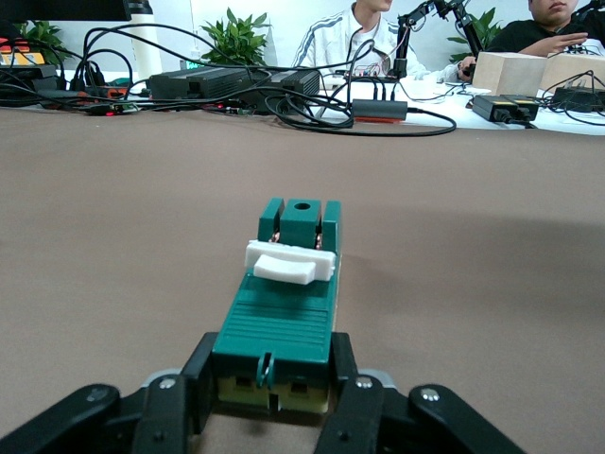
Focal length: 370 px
From the viewpoint of this photo, the point at (122, 285) is 8.5 inches away.
Relative to the point at (202, 398), the point at (220, 104) is further back by 20.0 inches.
The vector from the point at (220, 104) to the point at (279, 219) has a length of 20.2 inches.
Weighing the point at (289, 104) against the point at (198, 407) for camera distance, the nearer is the point at (198, 407).
The z-distance from the camera to the point at (279, 219) is 7.7 inches.
Looking through the camera, the point at (396, 305) is about 7.9 inches away.
